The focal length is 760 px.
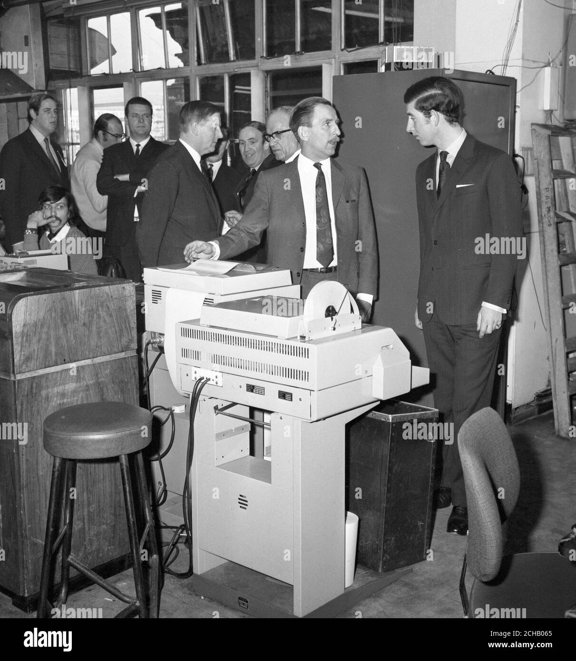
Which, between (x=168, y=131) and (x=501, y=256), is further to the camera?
(x=168, y=131)

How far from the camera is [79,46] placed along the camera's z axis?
7.20m

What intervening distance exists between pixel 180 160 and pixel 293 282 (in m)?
0.86

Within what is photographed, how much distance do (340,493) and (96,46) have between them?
19.5ft

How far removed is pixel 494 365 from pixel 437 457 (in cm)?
81

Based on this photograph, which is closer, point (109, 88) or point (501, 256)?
point (501, 256)

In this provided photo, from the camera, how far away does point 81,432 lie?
7.00ft

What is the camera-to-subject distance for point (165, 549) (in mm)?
2936

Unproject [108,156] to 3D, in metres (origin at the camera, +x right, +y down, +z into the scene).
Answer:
(-1.21, -1.18, 5.15)

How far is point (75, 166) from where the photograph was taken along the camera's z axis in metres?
5.62

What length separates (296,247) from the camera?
10.7 feet

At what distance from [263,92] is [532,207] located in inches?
91.9

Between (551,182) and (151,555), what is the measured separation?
3089 millimetres

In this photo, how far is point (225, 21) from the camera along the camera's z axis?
5.95 meters

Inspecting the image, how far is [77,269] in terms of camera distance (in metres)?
3.88

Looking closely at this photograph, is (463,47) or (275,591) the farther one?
(463,47)

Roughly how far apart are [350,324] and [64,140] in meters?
5.94

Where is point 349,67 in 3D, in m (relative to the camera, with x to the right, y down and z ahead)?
(0.42, -1.80, 5.22)

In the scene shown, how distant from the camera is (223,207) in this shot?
4.88 metres

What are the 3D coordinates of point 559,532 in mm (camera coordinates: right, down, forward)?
(1114, 831, 3125)

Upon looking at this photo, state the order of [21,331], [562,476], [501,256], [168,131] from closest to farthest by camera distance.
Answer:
[21,331]
[501,256]
[562,476]
[168,131]

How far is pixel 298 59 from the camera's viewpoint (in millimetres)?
5414

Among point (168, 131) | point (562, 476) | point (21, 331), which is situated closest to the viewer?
point (21, 331)
